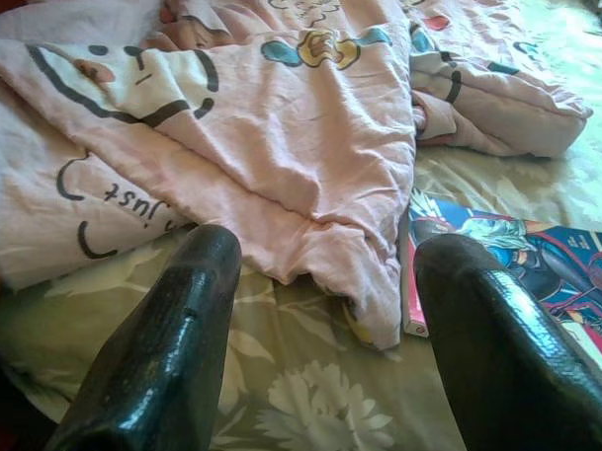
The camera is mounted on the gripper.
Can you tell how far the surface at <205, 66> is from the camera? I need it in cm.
38.4 centimetres
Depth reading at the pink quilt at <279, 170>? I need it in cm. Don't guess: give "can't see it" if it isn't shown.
31.5 centimetres
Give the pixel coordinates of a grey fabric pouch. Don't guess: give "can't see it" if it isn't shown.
can't see it
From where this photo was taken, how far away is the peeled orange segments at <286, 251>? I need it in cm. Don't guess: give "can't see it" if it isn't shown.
can't see it
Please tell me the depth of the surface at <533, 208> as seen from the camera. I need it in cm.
43.4 centimetres
